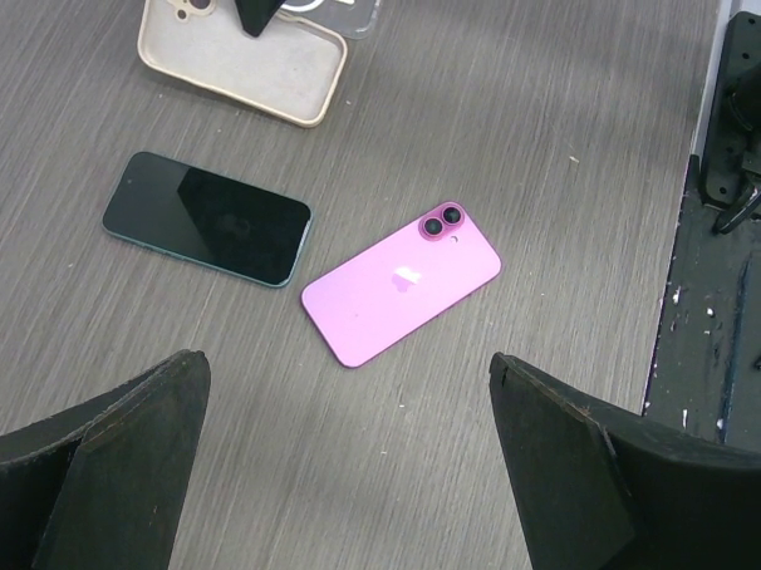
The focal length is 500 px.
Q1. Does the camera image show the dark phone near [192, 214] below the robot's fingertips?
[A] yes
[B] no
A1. B

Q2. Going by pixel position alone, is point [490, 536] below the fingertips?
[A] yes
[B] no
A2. A

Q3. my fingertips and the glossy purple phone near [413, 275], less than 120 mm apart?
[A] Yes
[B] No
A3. B

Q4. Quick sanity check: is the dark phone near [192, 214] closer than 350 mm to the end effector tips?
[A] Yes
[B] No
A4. A

